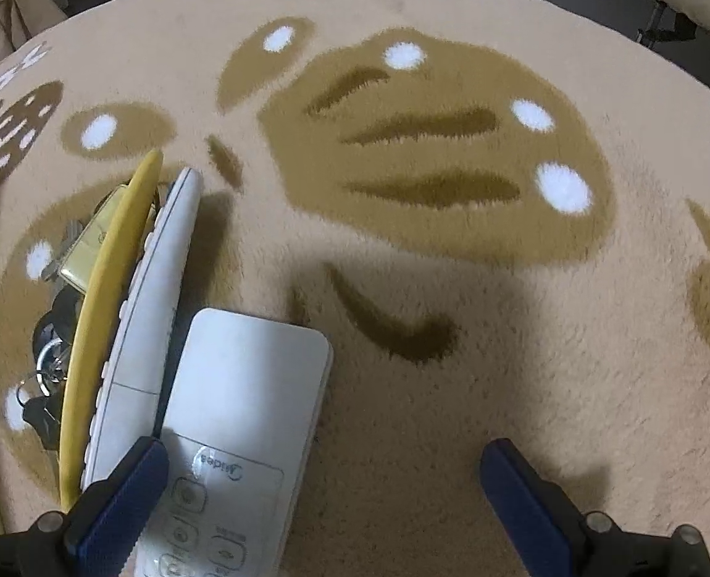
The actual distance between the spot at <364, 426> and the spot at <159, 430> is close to 6.8 cm.
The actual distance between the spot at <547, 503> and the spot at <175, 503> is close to 10.7 cm.
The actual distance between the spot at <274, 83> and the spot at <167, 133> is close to 6.0 cm.
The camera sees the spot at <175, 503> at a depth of 9.5 cm.
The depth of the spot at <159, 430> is 10.7 cm.
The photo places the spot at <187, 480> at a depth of 9.8 cm.
